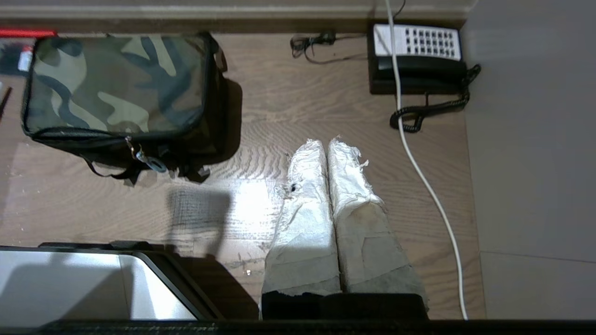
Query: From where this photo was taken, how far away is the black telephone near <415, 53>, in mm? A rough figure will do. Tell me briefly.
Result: 666 millimetres or so.
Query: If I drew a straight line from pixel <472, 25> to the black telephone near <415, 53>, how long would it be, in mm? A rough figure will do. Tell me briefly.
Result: It comes to 137 millimetres.
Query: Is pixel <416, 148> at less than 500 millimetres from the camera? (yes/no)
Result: no
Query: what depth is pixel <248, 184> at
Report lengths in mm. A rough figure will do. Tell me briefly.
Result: That's 665 millimetres.
